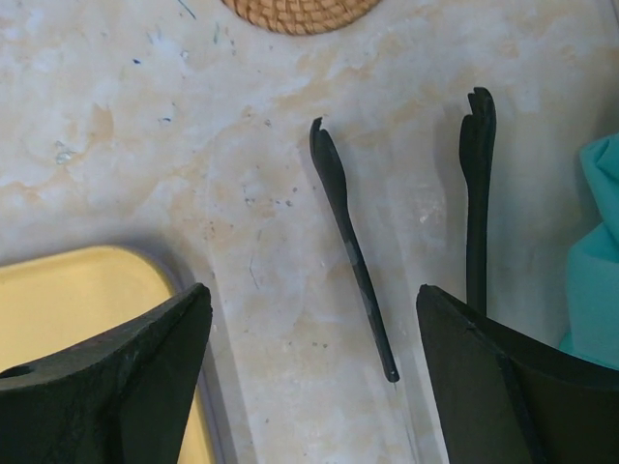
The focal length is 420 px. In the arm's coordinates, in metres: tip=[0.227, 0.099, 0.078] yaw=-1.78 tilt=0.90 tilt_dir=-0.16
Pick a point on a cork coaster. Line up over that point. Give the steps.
Cork coaster: at (297, 18)
Spot straight below the gripper: (325, 278)
Error right in the picture ≈ -0.014 m
Error up in the picture ≈ 0.131 m
Picture right, in the arm's axes = (cos(yaw), sin(yaw)) = (cos(-1.78), sin(-1.78)) = (-0.208, -0.978)
Picture up, in the arm's axes = (-sin(yaw), cos(yaw)) = (0.978, -0.208)
Move = error right × picture right + error up × picture up = -0.014 × (-0.208, -0.978) + 0.131 × (0.978, -0.208) = (0.131, -0.014) m
Target = tip + move = (0.227, 0.099) + (0.131, -0.014) = (0.358, 0.085) m
Length of the move = √(0.131² + (-0.014)²) = 0.132 m
Lined up before moving (within 0.02 m)? 0.132 ≥ 0.02, so no
